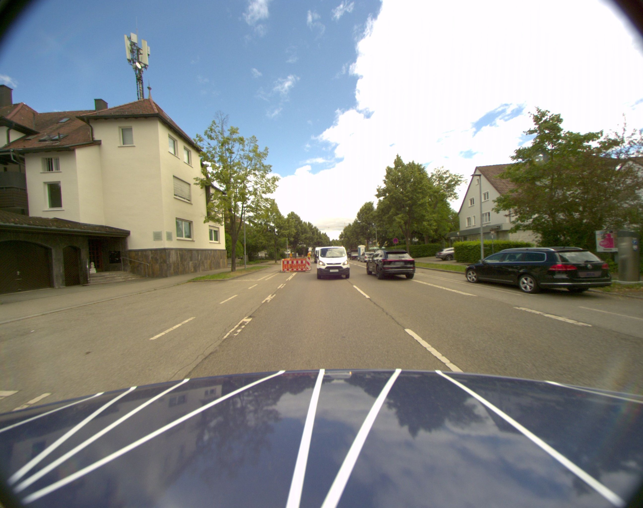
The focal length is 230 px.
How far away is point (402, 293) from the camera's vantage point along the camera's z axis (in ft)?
29.1

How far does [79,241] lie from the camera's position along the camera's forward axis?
13.6 metres

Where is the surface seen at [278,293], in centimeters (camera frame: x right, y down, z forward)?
(-194, 160, 988)

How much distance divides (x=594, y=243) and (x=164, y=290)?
876 inches

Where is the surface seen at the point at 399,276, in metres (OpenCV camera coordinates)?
(3.54, 0.93, 10.49)

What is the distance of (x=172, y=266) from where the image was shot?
15.8 m

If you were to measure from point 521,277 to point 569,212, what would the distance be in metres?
8.50

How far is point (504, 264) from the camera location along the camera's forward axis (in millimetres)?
8550

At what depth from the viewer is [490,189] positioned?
89.8 ft

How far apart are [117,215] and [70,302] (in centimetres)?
913

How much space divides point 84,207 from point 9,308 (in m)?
9.12

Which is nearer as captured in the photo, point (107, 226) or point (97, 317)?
point (97, 317)

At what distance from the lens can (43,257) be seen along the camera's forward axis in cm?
1189

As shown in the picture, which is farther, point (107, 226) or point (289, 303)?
point (107, 226)

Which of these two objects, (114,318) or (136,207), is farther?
(136,207)

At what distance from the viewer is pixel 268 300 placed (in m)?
8.43

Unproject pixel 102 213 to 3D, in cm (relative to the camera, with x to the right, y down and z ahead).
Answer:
(-1474, -285, 1512)

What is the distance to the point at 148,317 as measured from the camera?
6.43 m

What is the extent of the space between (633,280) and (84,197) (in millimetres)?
26392

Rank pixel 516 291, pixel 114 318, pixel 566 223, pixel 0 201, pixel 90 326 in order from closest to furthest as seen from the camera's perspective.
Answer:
1. pixel 90 326
2. pixel 114 318
3. pixel 516 291
4. pixel 566 223
5. pixel 0 201

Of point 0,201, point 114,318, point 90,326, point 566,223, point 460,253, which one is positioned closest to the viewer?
point 90,326

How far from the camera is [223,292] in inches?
401

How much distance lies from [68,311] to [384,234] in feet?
160
